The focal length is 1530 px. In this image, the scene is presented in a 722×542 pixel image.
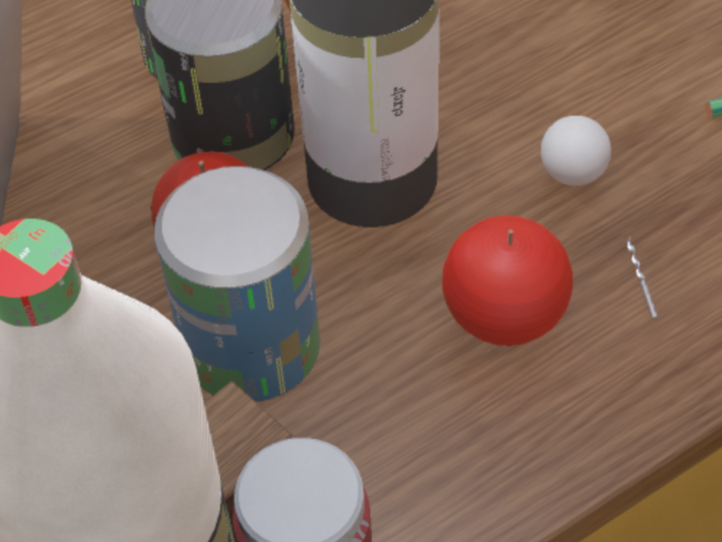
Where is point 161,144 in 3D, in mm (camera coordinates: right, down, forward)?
(-119, -75, 913)

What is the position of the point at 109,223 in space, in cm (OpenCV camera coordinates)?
(-14.4, -2.7, 87.8)

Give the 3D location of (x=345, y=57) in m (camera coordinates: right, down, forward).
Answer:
(-0.008, -0.106, 0.762)

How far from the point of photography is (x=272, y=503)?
65.7 centimetres

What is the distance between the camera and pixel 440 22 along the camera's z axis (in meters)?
0.97

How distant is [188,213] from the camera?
73.9cm

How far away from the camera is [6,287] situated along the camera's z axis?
465 millimetres

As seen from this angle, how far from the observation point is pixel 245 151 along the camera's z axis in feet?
2.86

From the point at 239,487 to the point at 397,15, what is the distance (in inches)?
9.52

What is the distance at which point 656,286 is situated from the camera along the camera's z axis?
2.752 ft

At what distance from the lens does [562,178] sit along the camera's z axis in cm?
86.6

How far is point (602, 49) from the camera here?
37.30 inches

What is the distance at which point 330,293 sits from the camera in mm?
844
